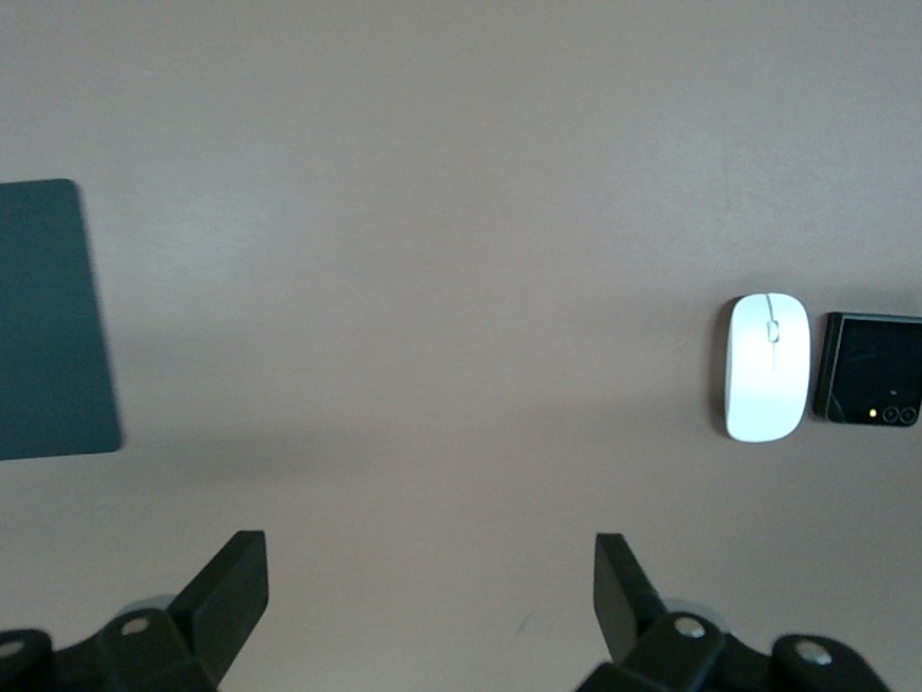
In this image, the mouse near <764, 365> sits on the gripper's right.
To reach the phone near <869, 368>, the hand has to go right.
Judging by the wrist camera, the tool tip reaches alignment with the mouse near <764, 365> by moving up.
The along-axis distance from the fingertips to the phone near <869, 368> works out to 0.253 meters.
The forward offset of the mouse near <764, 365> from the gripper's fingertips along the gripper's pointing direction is 0.237 meters.
